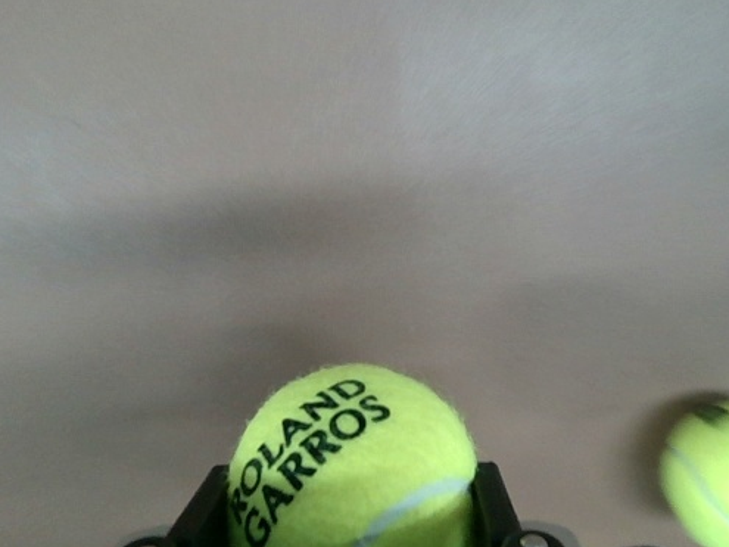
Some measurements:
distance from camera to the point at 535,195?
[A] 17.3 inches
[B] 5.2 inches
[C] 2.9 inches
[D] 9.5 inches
[D] 9.5 inches
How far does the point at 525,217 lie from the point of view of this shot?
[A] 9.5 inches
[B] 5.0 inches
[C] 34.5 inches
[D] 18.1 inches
[A] 9.5 inches
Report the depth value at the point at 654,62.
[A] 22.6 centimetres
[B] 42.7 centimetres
[A] 22.6 centimetres
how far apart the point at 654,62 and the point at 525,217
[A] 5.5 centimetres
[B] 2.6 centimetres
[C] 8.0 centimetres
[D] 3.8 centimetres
[C] 8.0 centimetres
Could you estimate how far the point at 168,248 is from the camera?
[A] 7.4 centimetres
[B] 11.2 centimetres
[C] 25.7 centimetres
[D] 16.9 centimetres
[C] 25.7 centimetres
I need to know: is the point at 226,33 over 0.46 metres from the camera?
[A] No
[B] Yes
[A] No
